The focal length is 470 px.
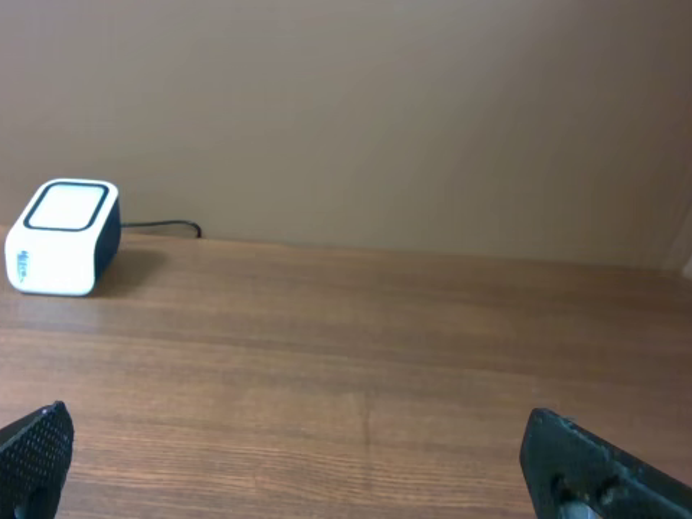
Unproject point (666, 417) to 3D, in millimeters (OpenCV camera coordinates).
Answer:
(261, 129, 410)

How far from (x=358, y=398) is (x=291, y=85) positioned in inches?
14.65

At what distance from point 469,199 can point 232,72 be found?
1.123 feet

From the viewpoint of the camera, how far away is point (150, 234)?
0.616 metres

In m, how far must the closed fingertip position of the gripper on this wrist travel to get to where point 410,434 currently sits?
0.279

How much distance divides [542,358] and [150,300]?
0.392 m

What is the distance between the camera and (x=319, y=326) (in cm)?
46.4

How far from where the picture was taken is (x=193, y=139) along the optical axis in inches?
22.40

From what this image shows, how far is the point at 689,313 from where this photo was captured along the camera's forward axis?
0.592 metres

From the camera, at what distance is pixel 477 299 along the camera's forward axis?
0.560 m

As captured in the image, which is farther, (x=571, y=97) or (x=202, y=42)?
(x=571, y=97)

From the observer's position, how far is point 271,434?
1.088 ft

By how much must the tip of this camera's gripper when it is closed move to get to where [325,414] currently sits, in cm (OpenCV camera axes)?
(-0.6, 8.4, 26.3)

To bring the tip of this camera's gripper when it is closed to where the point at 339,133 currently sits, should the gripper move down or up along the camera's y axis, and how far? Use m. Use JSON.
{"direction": "up", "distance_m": 0.191}

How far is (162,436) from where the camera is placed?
314 mm

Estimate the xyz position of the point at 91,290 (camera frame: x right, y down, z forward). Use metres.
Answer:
(-0.263, 0.032, 0.457)

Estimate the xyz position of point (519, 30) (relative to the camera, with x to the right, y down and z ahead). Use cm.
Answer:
(19.7, -26.2, 55.5)

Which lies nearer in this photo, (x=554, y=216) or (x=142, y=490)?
(x=142, y=490)

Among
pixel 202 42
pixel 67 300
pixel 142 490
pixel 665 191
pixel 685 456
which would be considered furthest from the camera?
pixel 665 191

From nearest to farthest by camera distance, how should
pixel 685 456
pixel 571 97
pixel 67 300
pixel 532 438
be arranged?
1. pixel 532 438
2. pixel 685 456
3. pixel 67 300
4. pixel 571 97

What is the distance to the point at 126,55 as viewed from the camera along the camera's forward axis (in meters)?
0.518

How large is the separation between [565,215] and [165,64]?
1.809 feet

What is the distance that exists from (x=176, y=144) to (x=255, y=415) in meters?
0.374

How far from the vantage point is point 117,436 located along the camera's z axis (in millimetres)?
308

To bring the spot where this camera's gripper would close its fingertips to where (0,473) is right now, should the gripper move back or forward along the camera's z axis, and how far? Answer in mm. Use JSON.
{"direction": "back", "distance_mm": 27}

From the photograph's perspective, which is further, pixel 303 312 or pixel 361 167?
pixel 361 167

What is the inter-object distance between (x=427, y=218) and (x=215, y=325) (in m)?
0.332
